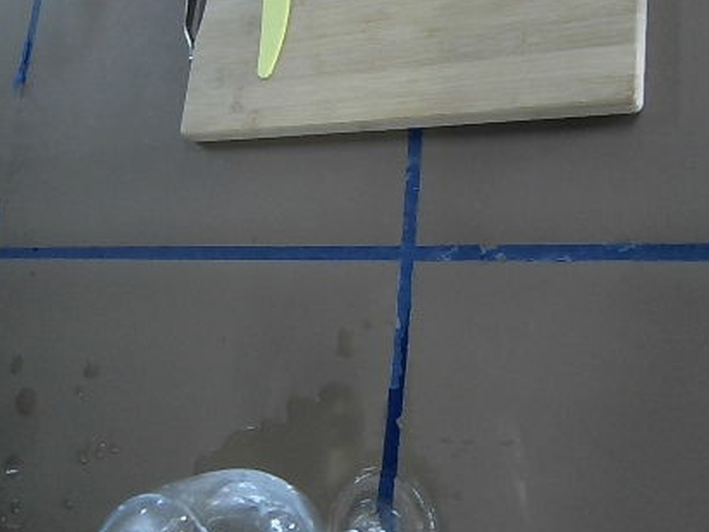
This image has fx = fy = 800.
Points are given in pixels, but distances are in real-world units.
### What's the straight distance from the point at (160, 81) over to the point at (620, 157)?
Approximately 36.9 centimeters.

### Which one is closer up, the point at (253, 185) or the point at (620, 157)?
The point at (620, 157).

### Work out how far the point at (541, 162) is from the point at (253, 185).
Approximately 20.9 centimeters.

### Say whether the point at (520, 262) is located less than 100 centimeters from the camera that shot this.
Yes.

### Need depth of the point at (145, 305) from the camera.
Approximately 59.5 centimeters.

